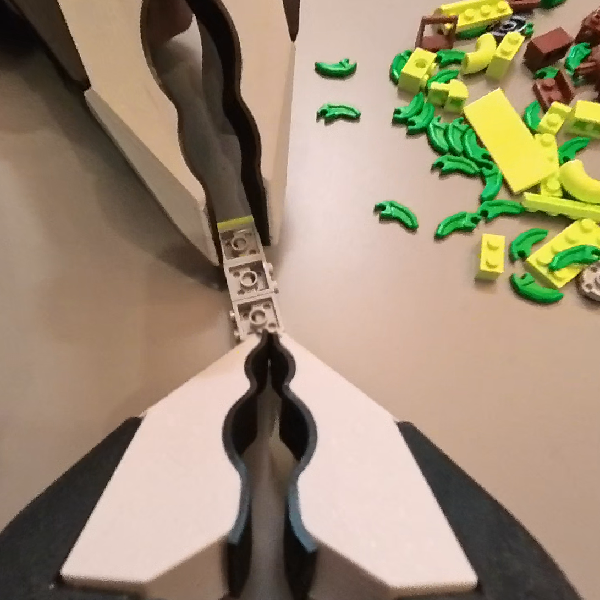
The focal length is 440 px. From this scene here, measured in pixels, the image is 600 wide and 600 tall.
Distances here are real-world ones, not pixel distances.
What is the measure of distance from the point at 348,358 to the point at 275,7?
0.116m

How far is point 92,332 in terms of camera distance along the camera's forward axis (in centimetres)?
16.7

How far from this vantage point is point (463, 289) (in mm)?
178

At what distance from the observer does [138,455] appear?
0.261 ft

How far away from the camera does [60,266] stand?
18.1 cm

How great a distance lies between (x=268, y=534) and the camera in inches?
5.24

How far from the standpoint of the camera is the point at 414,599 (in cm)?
5.7

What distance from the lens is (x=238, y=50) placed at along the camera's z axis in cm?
15.4

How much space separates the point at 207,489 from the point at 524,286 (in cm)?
14.8

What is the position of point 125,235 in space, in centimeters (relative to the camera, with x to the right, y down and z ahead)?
(-7.3, -2.5, 18.8)

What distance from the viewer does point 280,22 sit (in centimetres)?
15.9

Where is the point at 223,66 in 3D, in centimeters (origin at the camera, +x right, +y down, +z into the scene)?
(-2.7, -7.7, 16.5)

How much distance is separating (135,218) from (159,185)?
0.045 meters

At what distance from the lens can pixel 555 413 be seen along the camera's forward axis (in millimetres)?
155

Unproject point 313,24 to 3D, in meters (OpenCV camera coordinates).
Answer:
(0.005, -0.133, 0.248)
